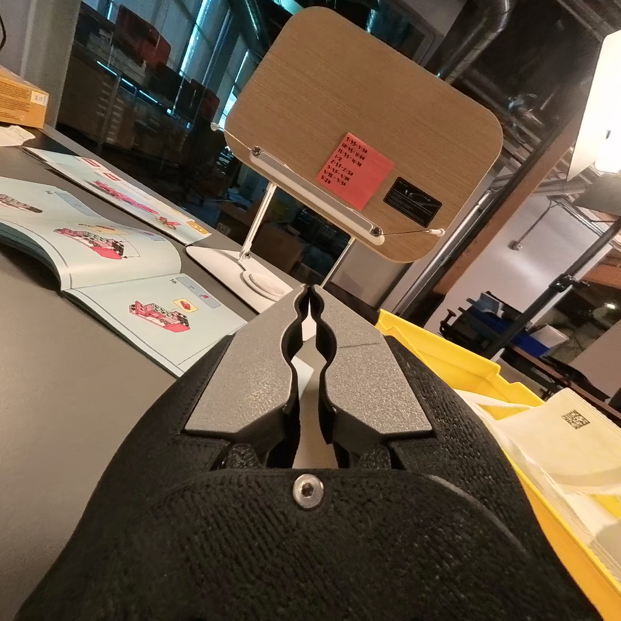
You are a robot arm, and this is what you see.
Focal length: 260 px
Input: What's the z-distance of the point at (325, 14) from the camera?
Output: 354 mm.
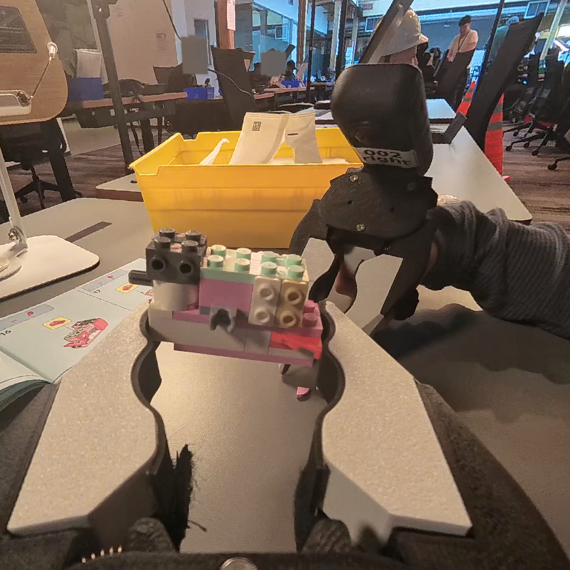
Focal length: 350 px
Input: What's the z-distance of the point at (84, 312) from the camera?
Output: 310 mm.
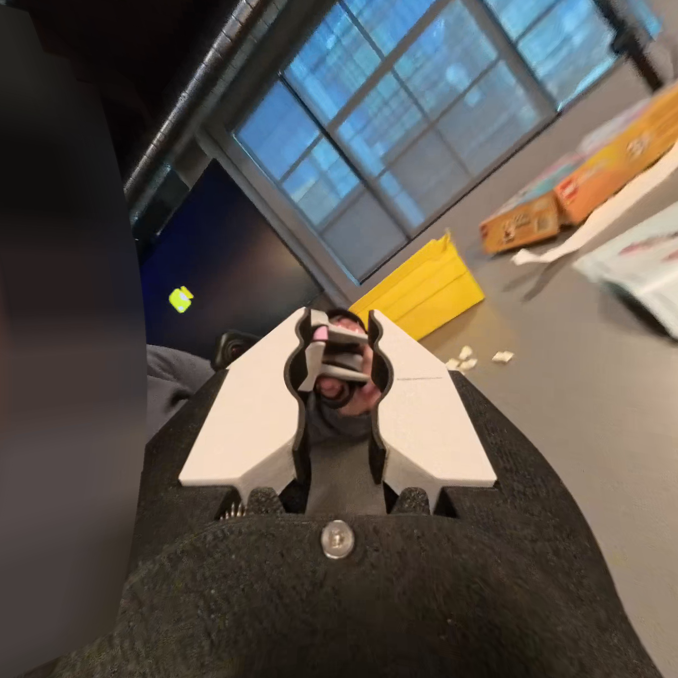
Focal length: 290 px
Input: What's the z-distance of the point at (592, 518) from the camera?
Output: 125 mm.
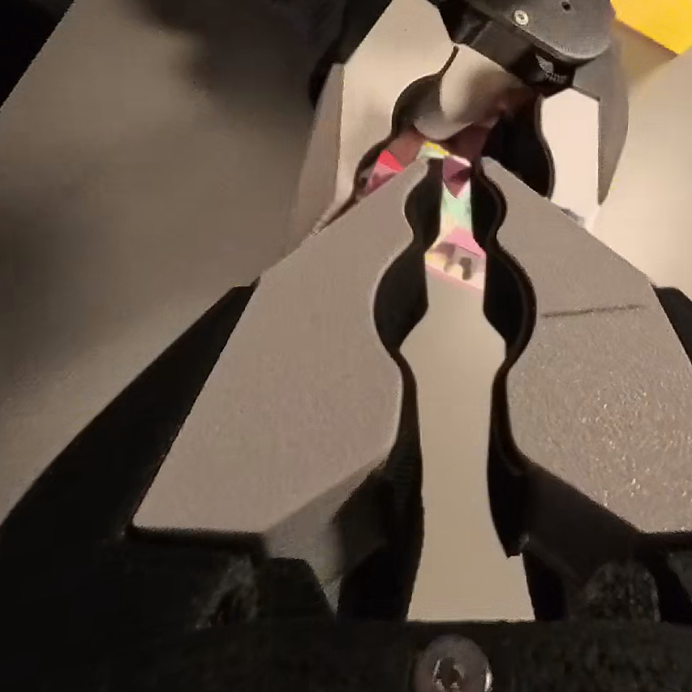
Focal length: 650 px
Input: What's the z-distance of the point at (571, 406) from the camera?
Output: 77 mm.
